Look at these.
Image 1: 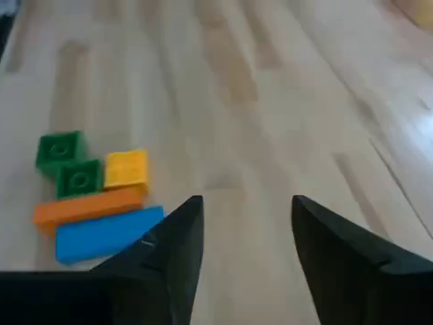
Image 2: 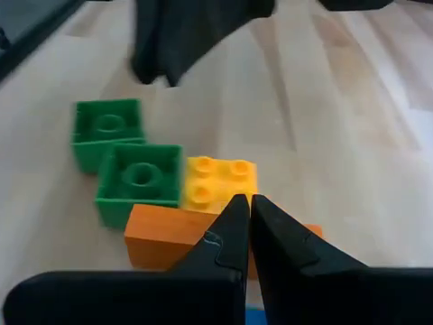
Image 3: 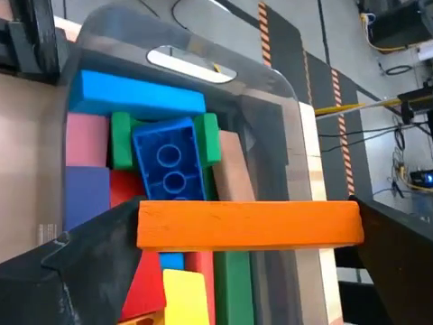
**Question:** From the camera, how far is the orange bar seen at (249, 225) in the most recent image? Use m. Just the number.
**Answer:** 0.089

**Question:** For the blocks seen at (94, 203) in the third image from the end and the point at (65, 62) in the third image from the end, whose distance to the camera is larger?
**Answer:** point at (65, 62) in the third image from the end

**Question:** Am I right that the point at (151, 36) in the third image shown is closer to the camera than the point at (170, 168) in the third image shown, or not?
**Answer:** Yes

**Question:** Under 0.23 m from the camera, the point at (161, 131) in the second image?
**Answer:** Yes

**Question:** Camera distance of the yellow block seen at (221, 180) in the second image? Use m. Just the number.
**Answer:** 0.118

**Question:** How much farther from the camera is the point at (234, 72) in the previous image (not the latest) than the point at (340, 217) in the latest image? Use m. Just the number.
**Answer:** 0.129

